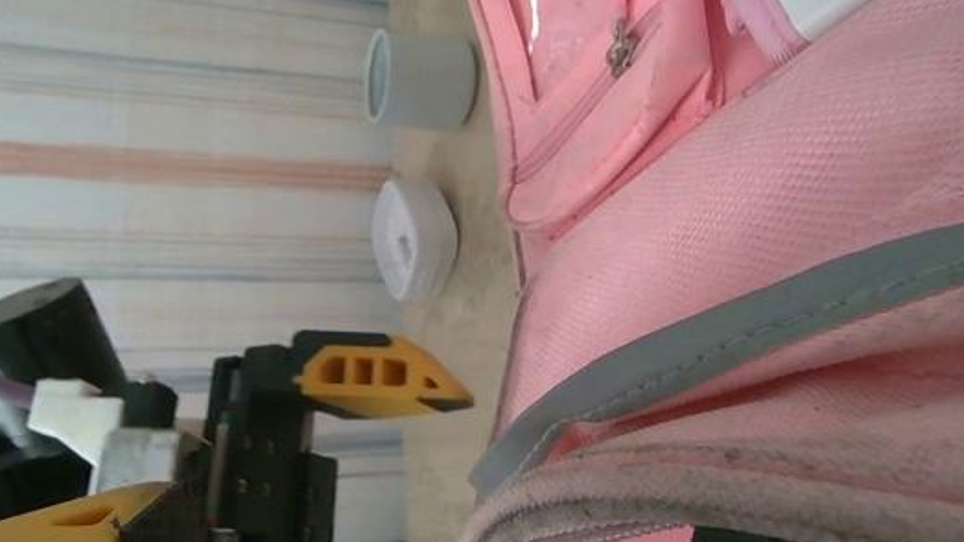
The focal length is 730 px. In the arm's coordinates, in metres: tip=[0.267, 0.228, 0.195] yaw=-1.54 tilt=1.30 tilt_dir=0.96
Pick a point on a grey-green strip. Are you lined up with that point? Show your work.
Grey-green strip: pixel (692, 351)
Spot straight below the gripper: (555, 507)
Offset right in the picture ≈ 0.004 m
Offset up in the picture ≈ 0.022 m
Picture right, in the arm's axes = (cos(yaw), sin(yaw)) = (cos(-1.54), sin(-1.54)) = (0.031, -1.000)
Picture up, in the arm's axes = (-sin(yaw), cos(yaw)) = (1.000, 0.031)
Move = offset right × picture right + offset up × picture up = 0.004 × (0.031, -1.000) + 0.022 × (1.000, 0.031) = (0.022, -0.003) m
Target = tip + move = (0.267, 0.228) + (0.022, -0.003) = (0.289, 0.225) m
Length of the move = √(0.022² + (-0.003)²) = 0.022 m
Lined up (within 0.02 m)? 0.022 ≥ 0.02, so no
